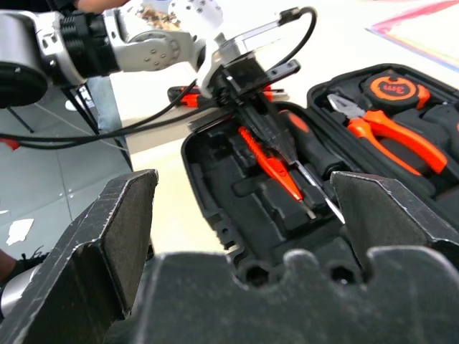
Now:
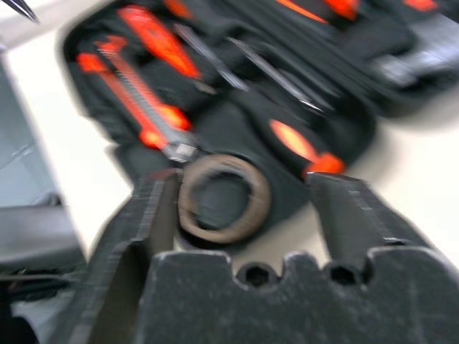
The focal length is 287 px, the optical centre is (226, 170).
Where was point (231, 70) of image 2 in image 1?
[337, 204]
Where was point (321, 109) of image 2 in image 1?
hidden
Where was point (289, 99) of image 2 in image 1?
hidden
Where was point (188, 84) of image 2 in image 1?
[298, 208]
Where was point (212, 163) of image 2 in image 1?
hidden
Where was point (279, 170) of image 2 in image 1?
hidden
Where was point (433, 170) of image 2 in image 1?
out of view
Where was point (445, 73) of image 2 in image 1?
out of view
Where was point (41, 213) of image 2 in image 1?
hidden
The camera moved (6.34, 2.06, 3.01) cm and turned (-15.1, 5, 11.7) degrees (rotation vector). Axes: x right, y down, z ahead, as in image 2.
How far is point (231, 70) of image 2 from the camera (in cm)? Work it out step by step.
Match in image 1: (337, 204)
Lens distortion: small
Corrected for the turn = (337, 204) rotated by (15.1, -5, -11.7) degrees = (307, 108)
Disparity in x = 307 - 231 = 76 px
Pixels from centre = 307 - 226 = 81 px
Depth = (focal length * move right - pixels from centre * move ahead) / disparity = (287 * 6.34 - 81 * 3.01) / 76 = (1819.58 - 243.81) / 76 = 1575.77 / 76 = 20.7 cm
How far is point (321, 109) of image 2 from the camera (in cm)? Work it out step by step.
Match in image 1: hidden, so can't triangulate
Estimated depth: about 18.1 cm
